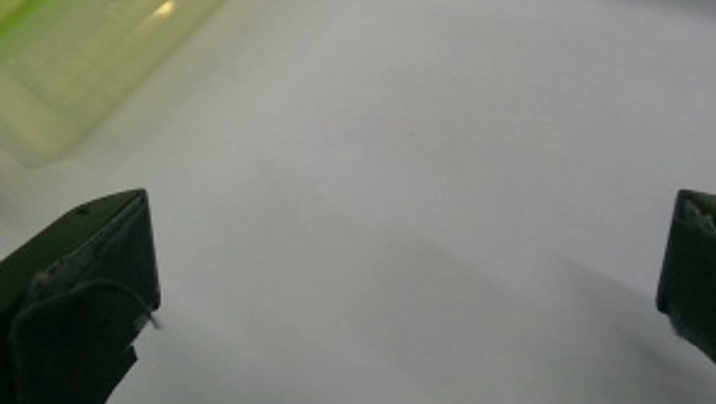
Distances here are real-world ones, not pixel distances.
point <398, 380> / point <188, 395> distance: 2.1 in
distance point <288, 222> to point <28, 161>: 4.2 in
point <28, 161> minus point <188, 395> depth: 2.0 in
